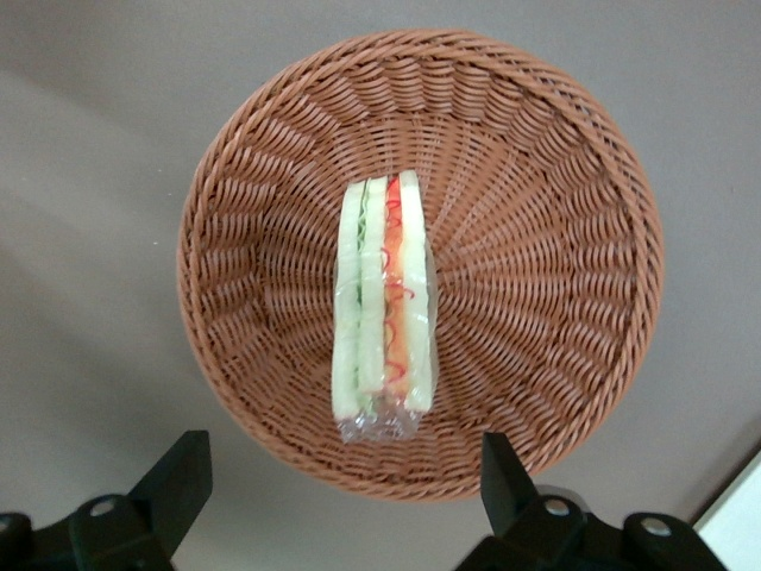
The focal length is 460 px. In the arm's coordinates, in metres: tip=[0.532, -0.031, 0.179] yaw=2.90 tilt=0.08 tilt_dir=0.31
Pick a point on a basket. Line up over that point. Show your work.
Basket: pixel (542, 223)
Spot straight below the gripper: (365, 376)
Offset right in the image ≈ 0.107 m
Offset up in the image ≈ 0.066 m
Image right, in the arm's axes = (cos(yaw), sin(yaw)) = (cos(2.90), sin(2.90)) = (-0.971, 0.239)
Image up, in the arm's axes = (-sin(yaw), cos(yaw)) = (-0.239, -0.971)
Move = offset right · image right + offset up · image up = 0.107 · (-0.971, 0.239) + 0.066 · (-0.239, -0.971) = (-0.120, -0.039) m
New position = tip + move = (0.532, -0.031) + (-0.120, -0.039) = (0.412, -0.070) m
Distance to move = √((-0.120)² + (-0.039)²) = 0.126 m
Lined up before moving (within 0.02 m)? 0.126 ≥ 0.02, so no
